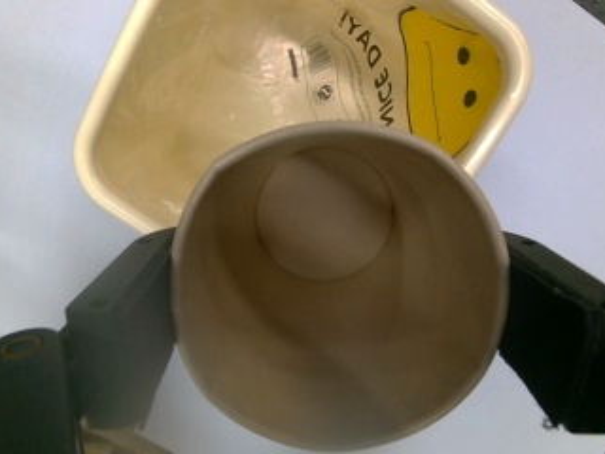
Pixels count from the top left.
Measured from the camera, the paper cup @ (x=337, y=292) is 0.168 m away.
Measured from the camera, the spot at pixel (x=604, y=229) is 0.340 m away.
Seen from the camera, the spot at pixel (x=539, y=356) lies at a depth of 0.080 m.
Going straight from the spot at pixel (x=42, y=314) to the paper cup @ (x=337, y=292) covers 0.300 m.
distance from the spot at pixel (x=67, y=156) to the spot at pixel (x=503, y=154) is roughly 0.344 m
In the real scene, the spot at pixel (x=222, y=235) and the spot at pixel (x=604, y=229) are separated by 0.347 m, point to point.
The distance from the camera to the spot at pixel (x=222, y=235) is 0.123 m.
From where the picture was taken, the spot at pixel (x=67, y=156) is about 0.317 m away.
